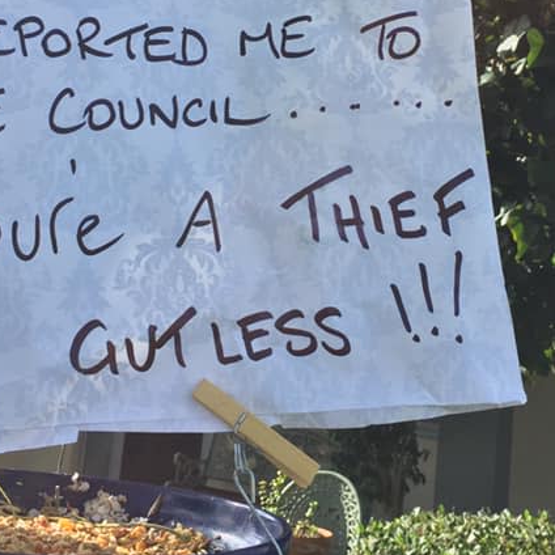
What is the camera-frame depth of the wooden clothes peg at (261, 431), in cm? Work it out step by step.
Edge pixels: (195, 386), (314, 479)
True span across the view ≈ 19.1 cm
Span in pixels = √((314 - 195)² + (479 - 386)²) = 151 px
Focal length ≈ 1070 px
Distance = focal length · true span / span in pixels = 1070 · 19.1 / 151 = 135.3 cm
